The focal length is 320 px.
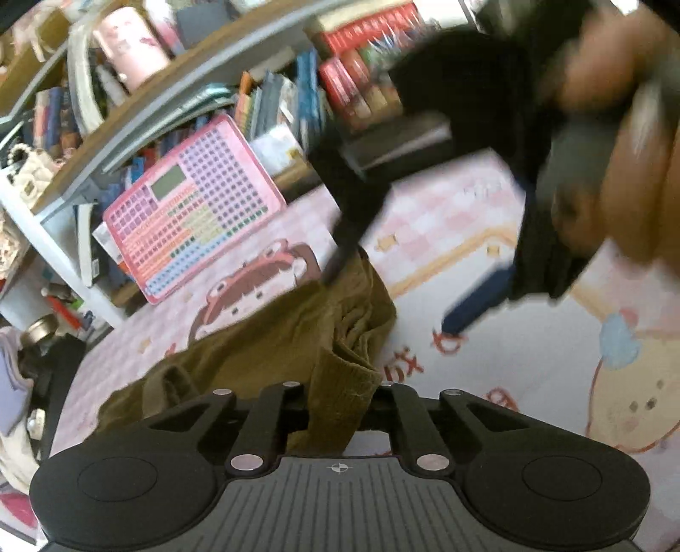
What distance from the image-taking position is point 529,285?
129 millimetres

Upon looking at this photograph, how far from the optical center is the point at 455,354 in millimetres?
198

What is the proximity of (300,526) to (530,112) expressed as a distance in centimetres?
14.2

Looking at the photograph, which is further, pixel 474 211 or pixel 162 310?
pixel 162 310

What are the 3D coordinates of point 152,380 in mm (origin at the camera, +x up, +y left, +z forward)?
(-80, 171, 243)

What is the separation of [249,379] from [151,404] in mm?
94

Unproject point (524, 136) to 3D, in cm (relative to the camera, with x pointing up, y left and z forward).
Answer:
(6.1, -7.2, 9.8)

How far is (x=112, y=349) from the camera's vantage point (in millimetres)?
506

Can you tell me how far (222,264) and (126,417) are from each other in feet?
0.99

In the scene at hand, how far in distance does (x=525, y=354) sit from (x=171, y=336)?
431 mm

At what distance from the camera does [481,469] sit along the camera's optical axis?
54 mm

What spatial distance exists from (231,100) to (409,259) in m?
0.44

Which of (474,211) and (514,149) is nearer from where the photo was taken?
(514,149)

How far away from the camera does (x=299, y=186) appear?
21.07 inches

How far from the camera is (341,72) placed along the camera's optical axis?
496 millimetres

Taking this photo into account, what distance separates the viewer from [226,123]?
1.547 feet

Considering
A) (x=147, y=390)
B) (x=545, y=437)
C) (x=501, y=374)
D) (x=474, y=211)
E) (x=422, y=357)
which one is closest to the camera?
(x=545, y=437)

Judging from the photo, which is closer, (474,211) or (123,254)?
(474,211)

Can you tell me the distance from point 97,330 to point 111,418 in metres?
0.57

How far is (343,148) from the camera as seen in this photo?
106 mm

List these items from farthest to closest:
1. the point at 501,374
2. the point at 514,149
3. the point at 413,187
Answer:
1. the point at 413,187
2. the point at 501,374
3. the point at 514,149

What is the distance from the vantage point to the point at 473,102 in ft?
0.31

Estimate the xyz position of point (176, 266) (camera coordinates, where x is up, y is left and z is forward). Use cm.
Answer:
(4.6, 29.2, 50.8)
